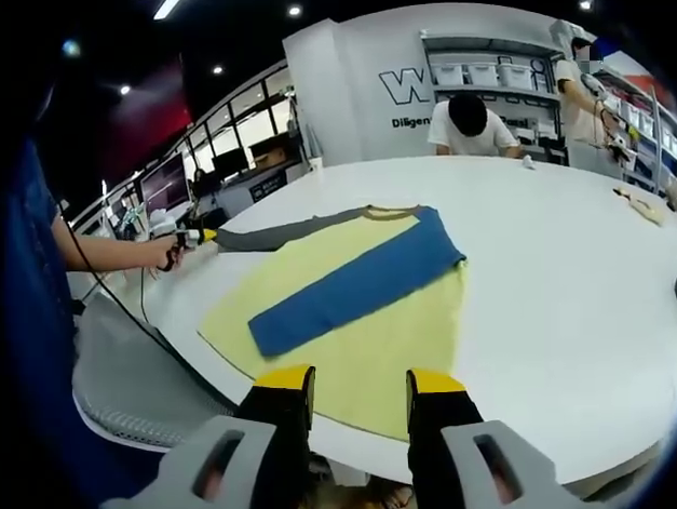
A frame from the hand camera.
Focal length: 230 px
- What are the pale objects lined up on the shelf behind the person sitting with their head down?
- White storage bins
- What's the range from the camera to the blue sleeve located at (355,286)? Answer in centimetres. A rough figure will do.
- 32 cm
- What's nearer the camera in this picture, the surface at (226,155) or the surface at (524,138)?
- The surface at (524,138)
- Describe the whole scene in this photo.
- A long-sleeved shirt is spread out on a large white table, with one sleeve folded across its front, and two gripper jaws reach in from the bottom. A person at the left holds a tool near the other sleeve, while at the back one person sits with their head down and another stands. Behind them are shelves of white bins and a wall with large lettering.
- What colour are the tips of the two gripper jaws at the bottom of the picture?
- Yellow
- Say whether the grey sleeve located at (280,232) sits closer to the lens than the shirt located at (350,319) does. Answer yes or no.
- No
